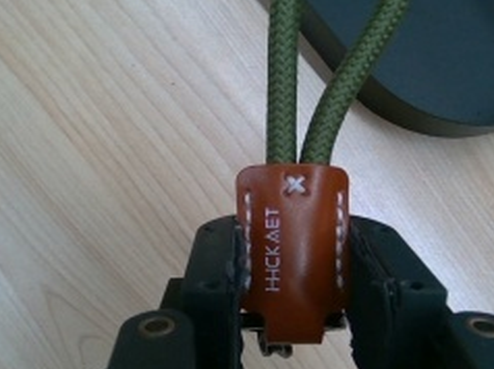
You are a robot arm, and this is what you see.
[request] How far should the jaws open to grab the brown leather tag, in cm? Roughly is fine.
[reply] 2
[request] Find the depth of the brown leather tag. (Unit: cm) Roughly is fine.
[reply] 9
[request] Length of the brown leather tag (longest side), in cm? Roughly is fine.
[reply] 4
